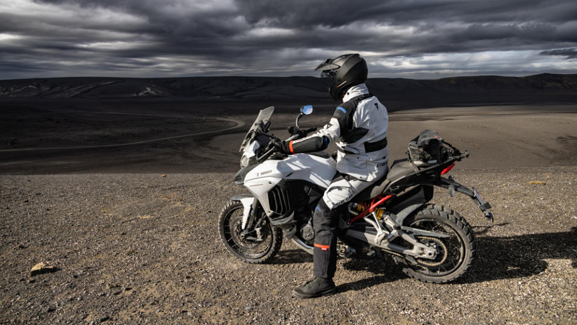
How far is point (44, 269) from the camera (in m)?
4.375
